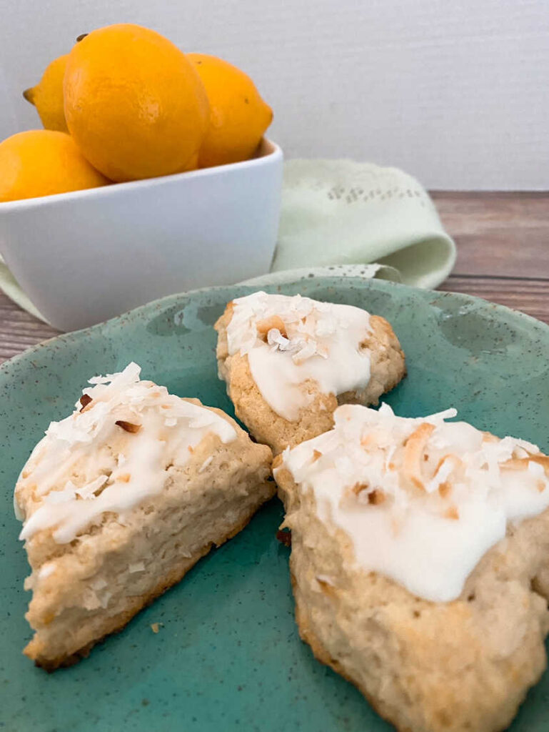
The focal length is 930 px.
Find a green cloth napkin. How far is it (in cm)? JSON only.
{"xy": [361, 221], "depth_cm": 48.8}
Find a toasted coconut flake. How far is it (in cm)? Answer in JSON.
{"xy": [416, 454], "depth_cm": 26.2}
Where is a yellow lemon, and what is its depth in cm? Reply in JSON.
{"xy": [133, 102], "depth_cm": 34.9}
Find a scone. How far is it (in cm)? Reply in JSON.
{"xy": [126, 506], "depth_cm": 27.3}
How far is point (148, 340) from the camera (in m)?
0.38
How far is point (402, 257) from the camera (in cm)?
46.3
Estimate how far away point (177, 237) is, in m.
0.41
